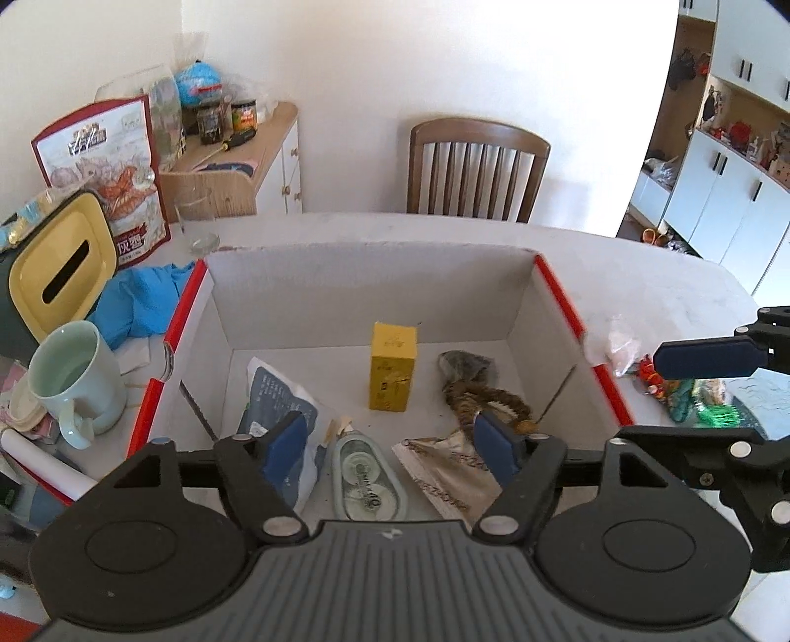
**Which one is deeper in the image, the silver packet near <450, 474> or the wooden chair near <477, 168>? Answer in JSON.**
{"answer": "wooden chair"}

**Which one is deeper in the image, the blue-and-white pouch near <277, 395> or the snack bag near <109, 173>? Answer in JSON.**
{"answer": "snack bag"}

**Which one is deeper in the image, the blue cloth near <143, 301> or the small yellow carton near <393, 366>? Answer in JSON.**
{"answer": "blue cloth"}

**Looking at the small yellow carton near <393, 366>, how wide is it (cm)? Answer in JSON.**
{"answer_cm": 3.1}

